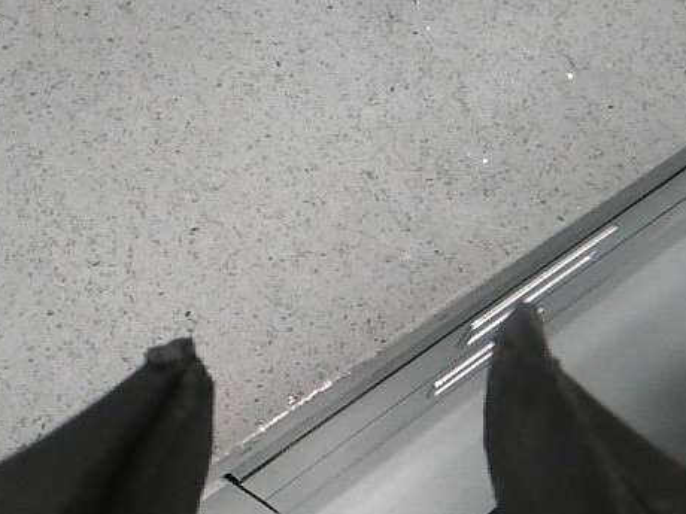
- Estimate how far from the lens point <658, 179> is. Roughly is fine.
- 38cm
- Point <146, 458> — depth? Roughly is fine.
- 9cm
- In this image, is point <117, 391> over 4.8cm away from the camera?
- Yes
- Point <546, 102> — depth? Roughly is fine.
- 38cm
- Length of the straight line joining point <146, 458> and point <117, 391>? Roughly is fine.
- 1cm
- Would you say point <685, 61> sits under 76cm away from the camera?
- Yes
